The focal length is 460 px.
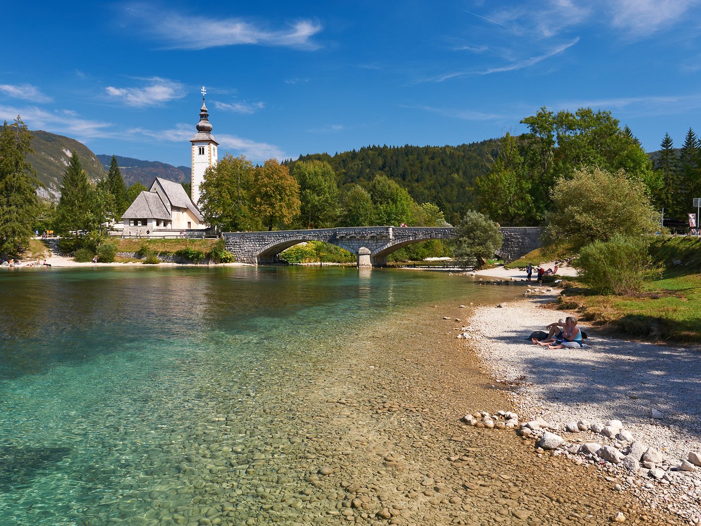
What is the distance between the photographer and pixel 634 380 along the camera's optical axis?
9173mm

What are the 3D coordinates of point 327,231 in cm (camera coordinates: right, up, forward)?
(-312, 435, 6341)

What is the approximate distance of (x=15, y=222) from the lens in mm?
58328

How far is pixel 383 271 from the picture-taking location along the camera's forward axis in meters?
53.7

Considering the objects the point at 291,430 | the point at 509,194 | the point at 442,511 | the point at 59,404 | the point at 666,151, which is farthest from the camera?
the point at 666,151

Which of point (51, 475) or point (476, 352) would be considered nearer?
point (51, 475)

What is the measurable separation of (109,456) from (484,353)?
9.10 metres

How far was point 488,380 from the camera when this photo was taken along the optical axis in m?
9.85

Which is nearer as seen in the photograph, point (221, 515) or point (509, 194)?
point (221, 515)

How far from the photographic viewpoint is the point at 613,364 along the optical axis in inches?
413

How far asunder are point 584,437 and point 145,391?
819cm

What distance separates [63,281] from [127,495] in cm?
3682

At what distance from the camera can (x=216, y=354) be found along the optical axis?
1286cm

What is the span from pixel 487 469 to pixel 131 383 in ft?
25.6

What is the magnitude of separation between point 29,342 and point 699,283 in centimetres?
2728

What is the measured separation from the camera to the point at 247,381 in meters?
10.2

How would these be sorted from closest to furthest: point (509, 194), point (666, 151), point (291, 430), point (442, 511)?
point (442, 511)
point (291, 430)
point (509, 194)
point (666, 151)

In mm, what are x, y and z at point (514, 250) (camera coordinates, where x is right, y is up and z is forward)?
(18588, 1407, 52074)

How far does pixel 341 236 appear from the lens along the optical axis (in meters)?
62.5

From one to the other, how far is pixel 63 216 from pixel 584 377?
79.9 m

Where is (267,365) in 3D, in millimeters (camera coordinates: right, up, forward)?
(-2103, -2588, 11611)

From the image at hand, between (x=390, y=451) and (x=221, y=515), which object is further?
(x=390, y=451)

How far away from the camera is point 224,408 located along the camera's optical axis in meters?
8.51
